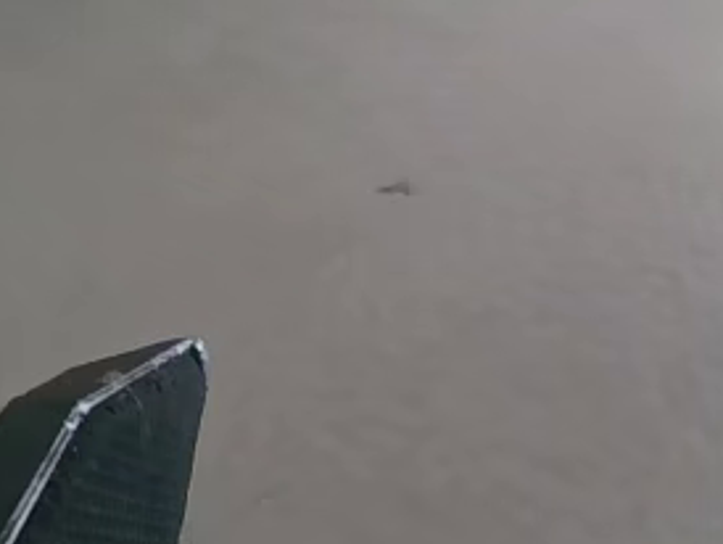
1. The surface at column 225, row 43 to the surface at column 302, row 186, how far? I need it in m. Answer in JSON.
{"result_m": 0.065}
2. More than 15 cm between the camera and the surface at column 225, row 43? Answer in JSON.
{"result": true}
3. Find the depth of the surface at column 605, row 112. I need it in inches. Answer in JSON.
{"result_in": 11.5}
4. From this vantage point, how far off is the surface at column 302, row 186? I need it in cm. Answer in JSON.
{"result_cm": 26.8}
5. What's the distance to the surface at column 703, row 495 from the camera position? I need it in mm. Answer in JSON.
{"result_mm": 208}
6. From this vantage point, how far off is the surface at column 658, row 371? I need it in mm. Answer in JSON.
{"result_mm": 229}
